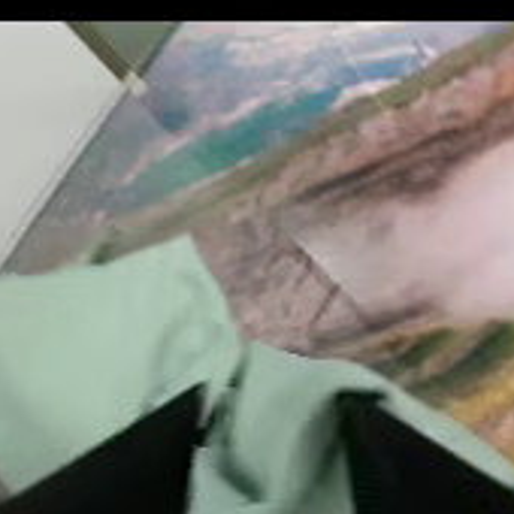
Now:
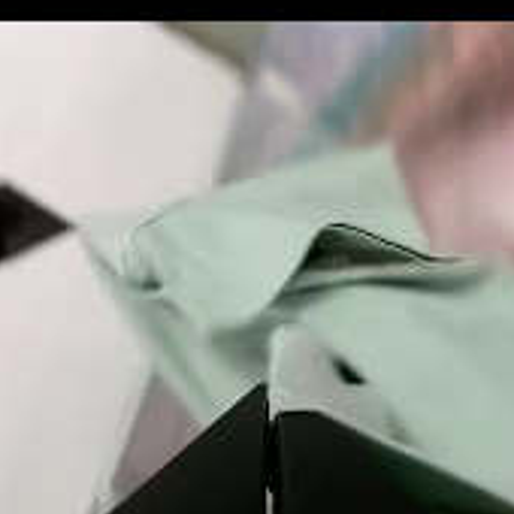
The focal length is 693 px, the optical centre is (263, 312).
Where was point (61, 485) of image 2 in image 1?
moved
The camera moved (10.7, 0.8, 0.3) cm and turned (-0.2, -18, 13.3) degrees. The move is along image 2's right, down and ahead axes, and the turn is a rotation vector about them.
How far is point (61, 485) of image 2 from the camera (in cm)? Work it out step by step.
Same point in image 1: it moved, so can't triangulate
Depth ≈ 15.1 cm
